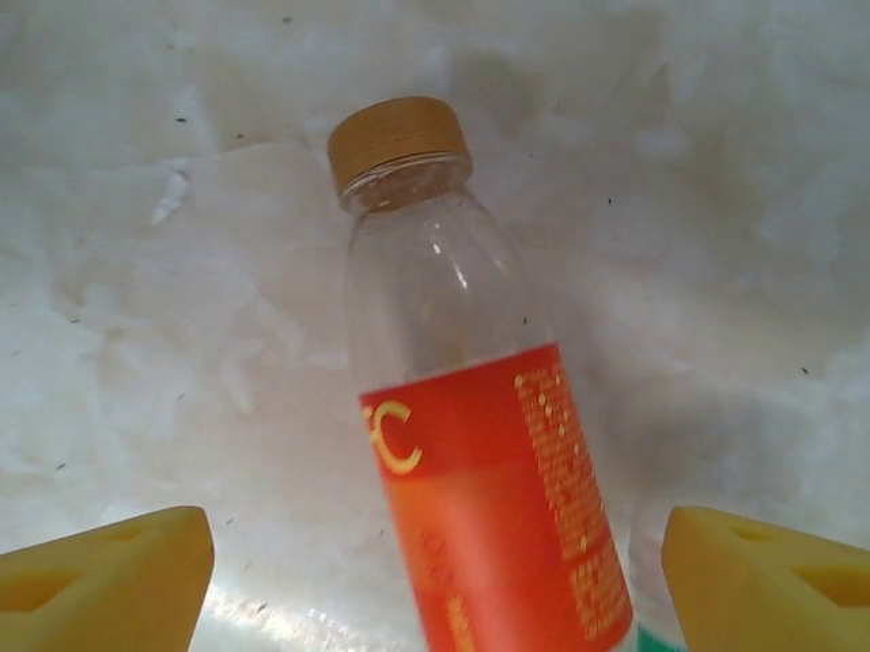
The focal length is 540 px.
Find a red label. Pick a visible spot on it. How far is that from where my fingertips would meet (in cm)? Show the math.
Where the fingertips would meet: pixel (438, 533), depth ≈ 9.3 cm
Red label: pixel (506, 537), depth ≈ 12.4 cm
Forward = object depth - fingertip depth = 12.4 - 9.3 = 3.1 cm
Right of the fingertips ≈ 1.6 cm
Down from the fingertips ≈ 1.2 cm
Straight-line distance = √(forward² + right² + down²) = √(3.1² + 1.6² + 1.2²) = 3.7 cm
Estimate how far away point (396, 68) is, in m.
0.182
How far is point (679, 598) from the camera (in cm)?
9.1
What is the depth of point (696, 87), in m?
0.178
